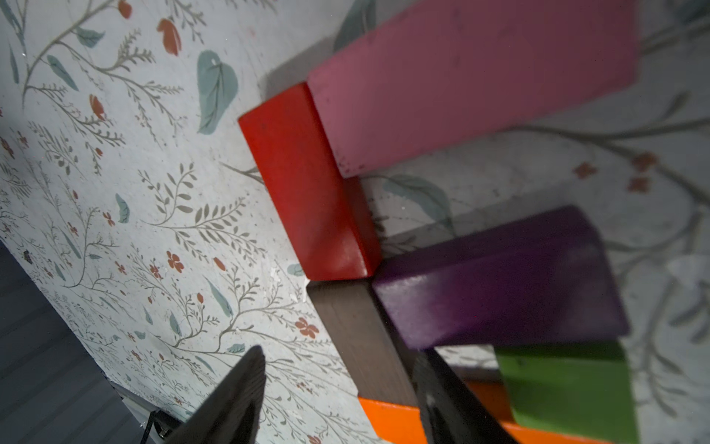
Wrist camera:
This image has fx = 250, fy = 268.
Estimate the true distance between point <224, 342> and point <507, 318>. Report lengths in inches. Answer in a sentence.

The direct distance between point <224, 342> and point <507, 318> works out to 7.7in.

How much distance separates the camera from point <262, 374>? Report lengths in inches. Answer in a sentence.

Point <262, 374> is at a depth of 3.7in.

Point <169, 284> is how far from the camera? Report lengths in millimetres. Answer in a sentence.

The distance between the lens and point <169, 284> is 190mm.

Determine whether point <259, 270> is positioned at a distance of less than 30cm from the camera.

Yep

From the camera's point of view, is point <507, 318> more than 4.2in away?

Nope

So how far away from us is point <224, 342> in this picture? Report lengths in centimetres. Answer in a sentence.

Point <224, 342> is at a depth of 19.2cm.

